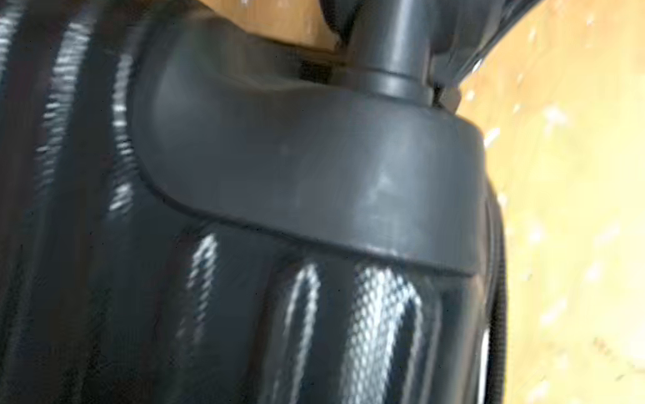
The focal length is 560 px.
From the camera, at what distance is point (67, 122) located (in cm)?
10.9

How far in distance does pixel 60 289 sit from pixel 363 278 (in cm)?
6.0

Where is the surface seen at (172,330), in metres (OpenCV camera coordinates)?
(-0.027, 0.021, 0.101)

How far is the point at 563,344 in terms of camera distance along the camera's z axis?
29.0cm

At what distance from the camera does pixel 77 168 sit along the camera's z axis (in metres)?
0.109

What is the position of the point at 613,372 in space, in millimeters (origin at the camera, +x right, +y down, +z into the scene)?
(130, 70, 287)

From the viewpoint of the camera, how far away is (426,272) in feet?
0.319

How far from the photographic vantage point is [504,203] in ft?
0.973

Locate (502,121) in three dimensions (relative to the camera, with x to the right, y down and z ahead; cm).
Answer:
(9.0, -4.0, 29.7)

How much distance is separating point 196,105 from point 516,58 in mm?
234

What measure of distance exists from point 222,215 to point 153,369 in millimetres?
28

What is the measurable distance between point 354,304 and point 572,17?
255mm

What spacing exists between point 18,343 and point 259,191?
2.27 inches

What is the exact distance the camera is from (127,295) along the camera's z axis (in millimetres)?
105

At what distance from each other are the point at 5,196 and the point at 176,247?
4.1 centimetres

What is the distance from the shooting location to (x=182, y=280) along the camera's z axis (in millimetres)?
101

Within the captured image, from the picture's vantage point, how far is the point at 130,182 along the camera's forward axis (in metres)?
0.106

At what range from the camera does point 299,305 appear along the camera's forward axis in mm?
95
